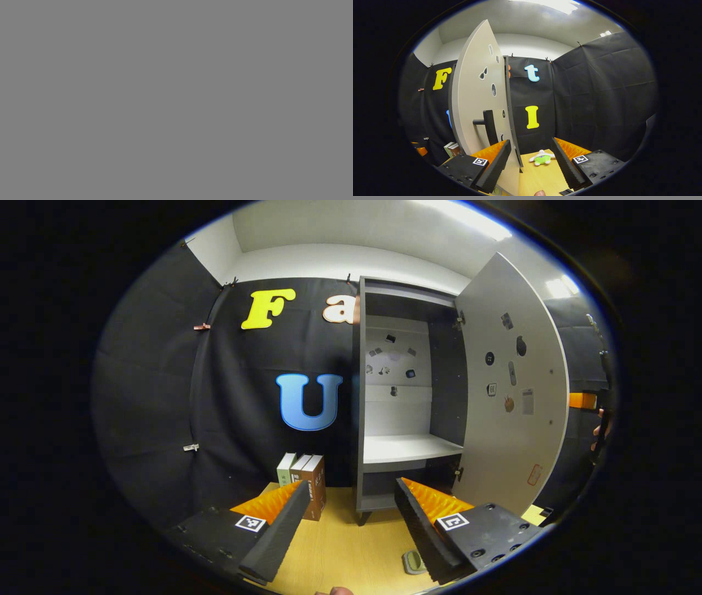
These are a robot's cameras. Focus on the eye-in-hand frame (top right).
Input: Tell me if the plush toy at (542, 158) is beyond 40 cm from the camera.
a) No b) Yes
Output: b)
Input: Tell me if the surface at (530, 100) is beyond 50 cm from the camera.
a) Yes b) No
Output: a)
Input: Tell me if the surface at (587, 85) is beyond 40 cm from the camera.
a) Yes b) No
Output: a)
Input: Tell me if the surface at (585, 118) is beyond 200 cm from the camera.
a) No b) Yes
Output: a)
Input: Tell me if the surface at (558, 53) is beyond 300 cm from the camera.
a) Yes b) No
Output: b)
Input: Tell me if the surface at (581, 65) is beyond 150 cm from the camera.
a) No b) Yes
Output: a)
Input: Which one is deeper in the image, the surface at (504, 37) or the surface at (597, 82)?
a) the surface at (597, 82) b) the surface at (504, 37)
Output: b)
